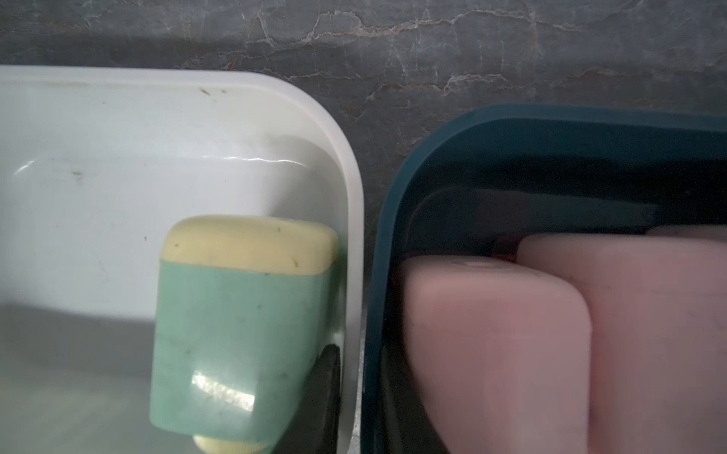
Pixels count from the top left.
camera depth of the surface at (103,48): 17 centimetres.
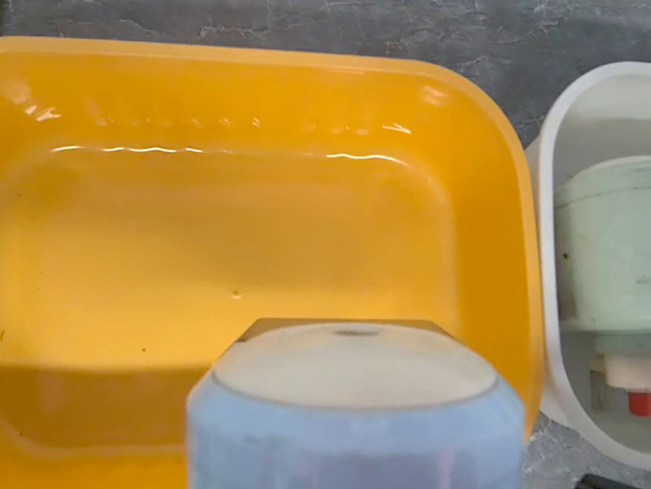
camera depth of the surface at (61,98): 23 centimetres.
